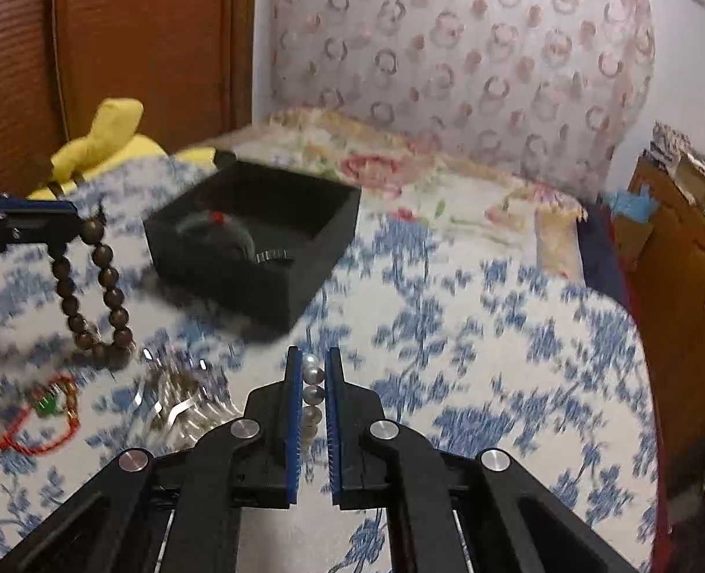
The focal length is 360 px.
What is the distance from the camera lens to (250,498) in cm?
6.6

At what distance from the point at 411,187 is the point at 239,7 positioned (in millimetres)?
984

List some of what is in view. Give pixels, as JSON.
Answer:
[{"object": "wooden bead bracelet", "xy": [93, 285]}, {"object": "red cord bracelet", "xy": [44, 415]}]

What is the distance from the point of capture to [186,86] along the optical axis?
39.48 inches

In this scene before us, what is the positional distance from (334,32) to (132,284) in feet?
6.948

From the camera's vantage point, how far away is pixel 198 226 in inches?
11.04

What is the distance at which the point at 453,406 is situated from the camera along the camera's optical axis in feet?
0.701

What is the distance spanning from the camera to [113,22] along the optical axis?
60.7cm

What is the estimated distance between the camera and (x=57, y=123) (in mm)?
629

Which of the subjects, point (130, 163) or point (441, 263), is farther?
point (130, 163)

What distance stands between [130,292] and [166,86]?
1024 millimetres

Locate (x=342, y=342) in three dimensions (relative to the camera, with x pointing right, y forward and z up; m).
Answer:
(-0.006, 0.242, -0.038)

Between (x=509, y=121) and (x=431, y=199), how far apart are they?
46.08 inches

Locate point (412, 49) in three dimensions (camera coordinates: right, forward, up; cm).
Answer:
(37.3, 168.4, 131.9)

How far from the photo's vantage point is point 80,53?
1.852 feet

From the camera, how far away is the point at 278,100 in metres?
2.135

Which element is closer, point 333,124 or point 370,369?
point 370,369

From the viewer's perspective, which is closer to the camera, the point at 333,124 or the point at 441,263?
the point at 441,263
